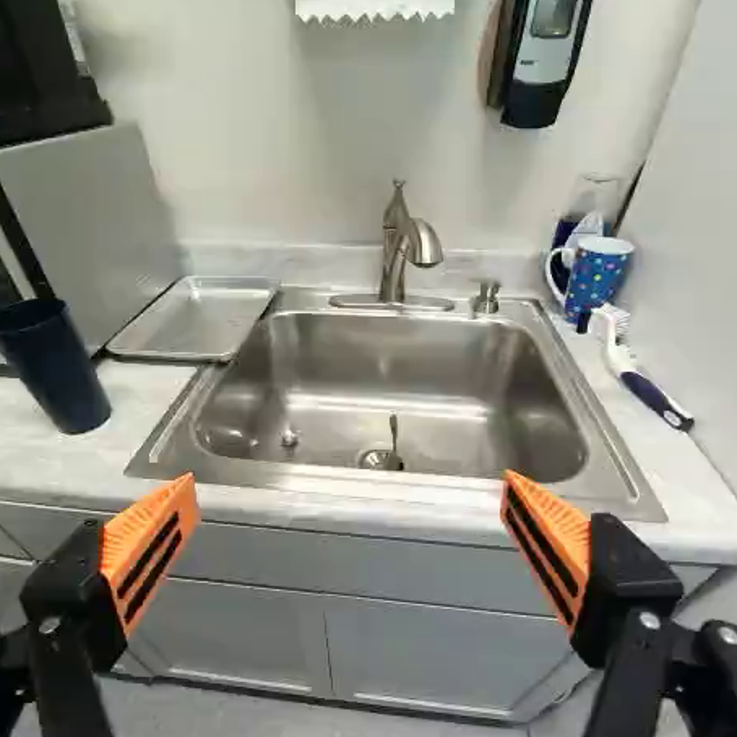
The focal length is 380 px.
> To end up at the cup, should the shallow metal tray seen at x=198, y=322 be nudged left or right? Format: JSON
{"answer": "left"}
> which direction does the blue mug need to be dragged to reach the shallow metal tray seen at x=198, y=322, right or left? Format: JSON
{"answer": "left"}
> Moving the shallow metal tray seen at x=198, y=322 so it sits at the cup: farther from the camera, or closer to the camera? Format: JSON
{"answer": "closer"}
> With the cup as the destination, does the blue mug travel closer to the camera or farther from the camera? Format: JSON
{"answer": "closer"}
